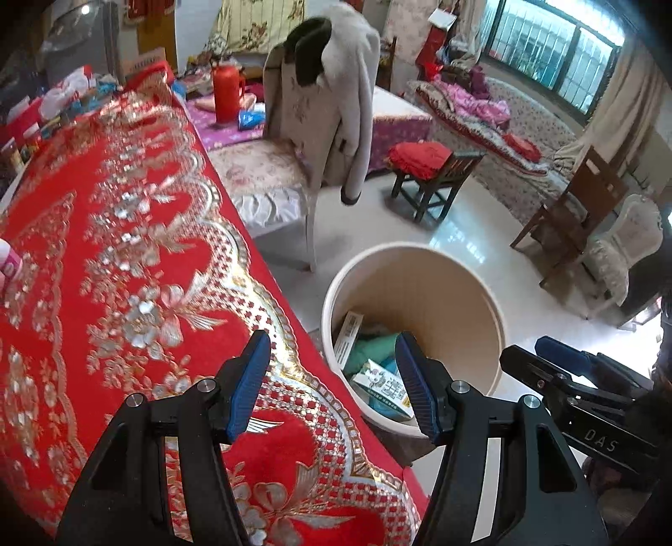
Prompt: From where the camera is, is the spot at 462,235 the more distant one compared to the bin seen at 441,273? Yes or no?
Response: yes

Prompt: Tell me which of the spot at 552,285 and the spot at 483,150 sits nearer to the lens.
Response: the spot at 552,285

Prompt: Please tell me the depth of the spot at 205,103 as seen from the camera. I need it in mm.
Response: ~1183 millimeters

